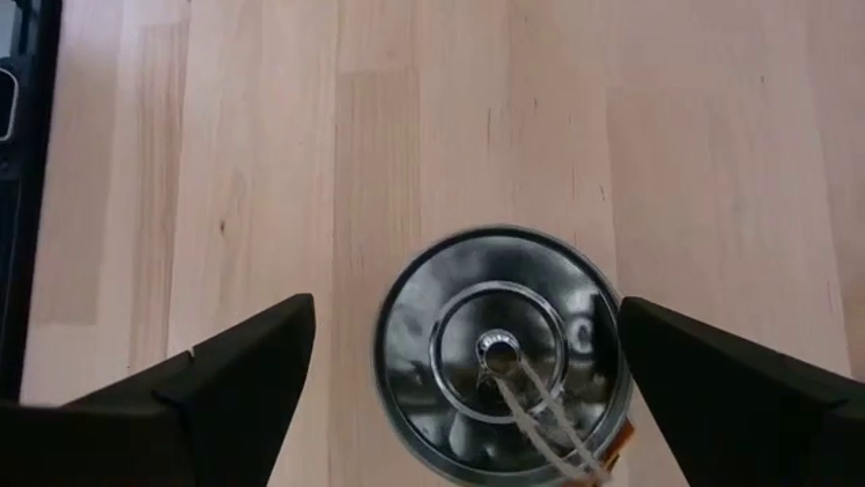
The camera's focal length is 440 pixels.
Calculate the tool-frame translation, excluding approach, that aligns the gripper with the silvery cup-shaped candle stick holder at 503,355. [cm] It's 1.2 cm to the right and 2.1 cm down in the gripper's frame.
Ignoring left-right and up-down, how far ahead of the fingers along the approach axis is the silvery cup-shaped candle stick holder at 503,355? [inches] Close to 0.5 in.
